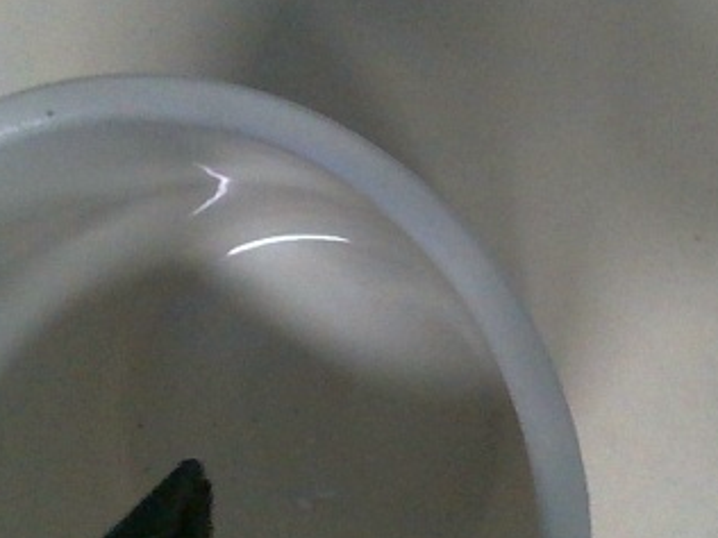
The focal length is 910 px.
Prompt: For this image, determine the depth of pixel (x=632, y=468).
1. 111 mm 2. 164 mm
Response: 2

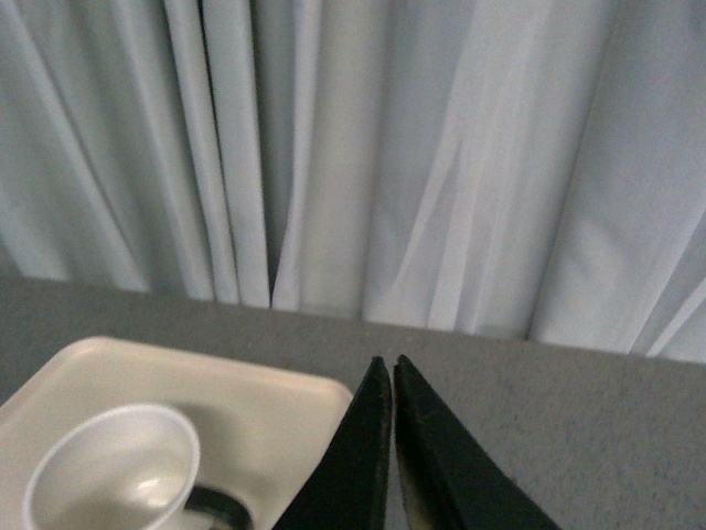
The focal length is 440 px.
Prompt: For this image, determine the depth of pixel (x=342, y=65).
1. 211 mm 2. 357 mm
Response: 2

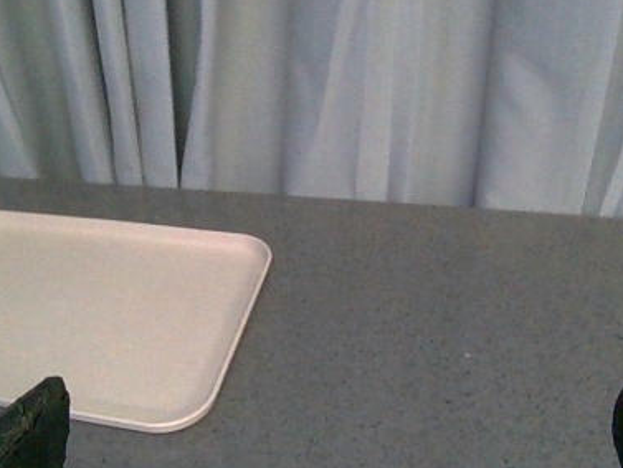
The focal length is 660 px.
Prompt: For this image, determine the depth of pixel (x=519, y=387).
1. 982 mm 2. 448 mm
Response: 2

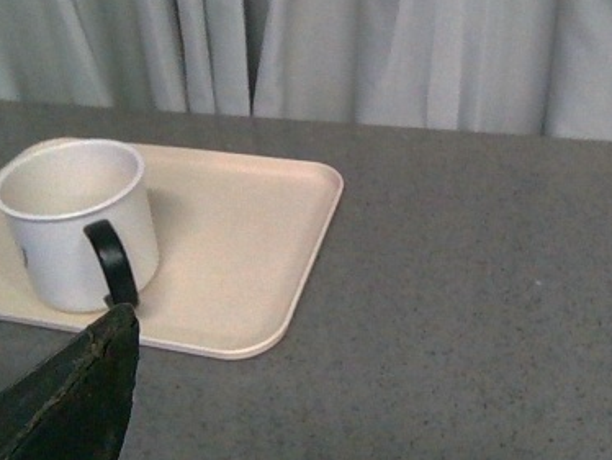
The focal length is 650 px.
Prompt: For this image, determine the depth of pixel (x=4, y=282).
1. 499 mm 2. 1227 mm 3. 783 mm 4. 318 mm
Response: 1

